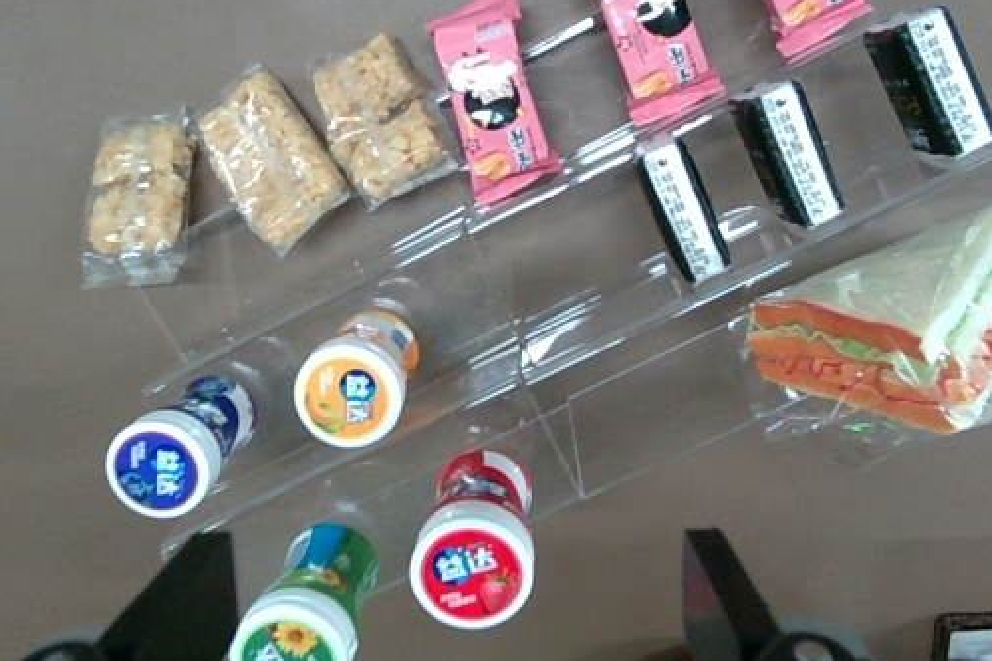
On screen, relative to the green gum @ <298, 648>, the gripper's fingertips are higher.
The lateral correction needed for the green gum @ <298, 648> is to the left.
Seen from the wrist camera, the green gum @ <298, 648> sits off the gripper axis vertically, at 14 cm down.
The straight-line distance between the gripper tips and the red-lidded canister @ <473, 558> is 20 cm.
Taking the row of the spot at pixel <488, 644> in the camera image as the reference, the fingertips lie above it.
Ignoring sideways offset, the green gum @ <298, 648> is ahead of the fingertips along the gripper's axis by 18 cm.
